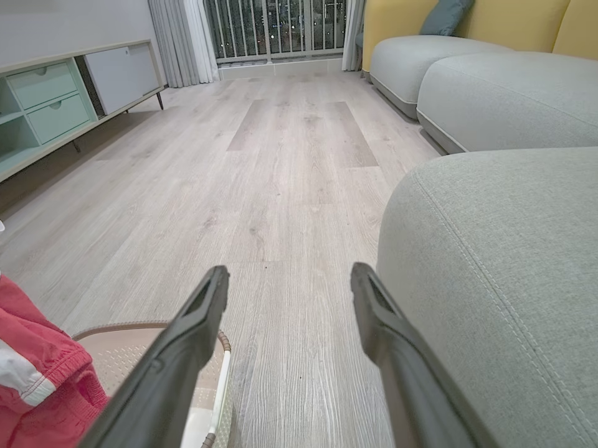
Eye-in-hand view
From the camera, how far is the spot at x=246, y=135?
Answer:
about 1855 mm
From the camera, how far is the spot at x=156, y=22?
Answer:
about 3172 mm
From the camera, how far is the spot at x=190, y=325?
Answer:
about 87 mm
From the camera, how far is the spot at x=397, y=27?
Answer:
about 2615 mm
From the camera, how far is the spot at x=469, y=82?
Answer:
about 1142 mm
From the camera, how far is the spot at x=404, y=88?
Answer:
about 1767 mm
